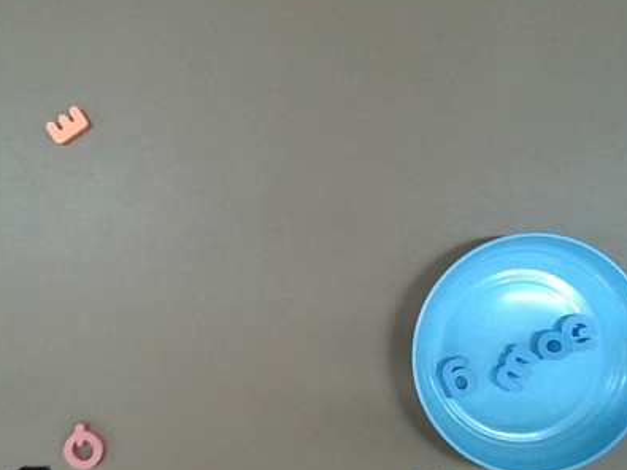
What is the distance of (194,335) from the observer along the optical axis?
1.703 ft

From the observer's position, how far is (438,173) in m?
0.536

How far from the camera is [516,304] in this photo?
0.529 metres

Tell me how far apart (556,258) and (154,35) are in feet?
1.272

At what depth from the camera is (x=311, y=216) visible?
528 mm

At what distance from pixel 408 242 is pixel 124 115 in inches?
10.48

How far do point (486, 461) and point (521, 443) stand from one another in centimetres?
3.8

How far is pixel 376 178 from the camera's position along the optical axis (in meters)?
0.533

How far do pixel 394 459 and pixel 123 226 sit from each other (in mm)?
308

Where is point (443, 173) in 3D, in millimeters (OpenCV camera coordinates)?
(110, -51, 536)

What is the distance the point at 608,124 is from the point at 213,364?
1.296ft

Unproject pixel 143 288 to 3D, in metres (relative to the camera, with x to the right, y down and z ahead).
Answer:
(-0.146, 0.046, 0.519)

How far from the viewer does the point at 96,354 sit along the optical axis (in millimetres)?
514

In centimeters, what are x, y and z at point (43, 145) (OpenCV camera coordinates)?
(-23.3, -7.7, 51.9)

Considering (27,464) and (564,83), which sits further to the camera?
(564,83)

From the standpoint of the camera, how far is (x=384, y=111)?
1.756 feet

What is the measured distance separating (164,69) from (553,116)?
33.4 centimetres

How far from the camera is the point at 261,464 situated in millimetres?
518

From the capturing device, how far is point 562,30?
0.546 meters
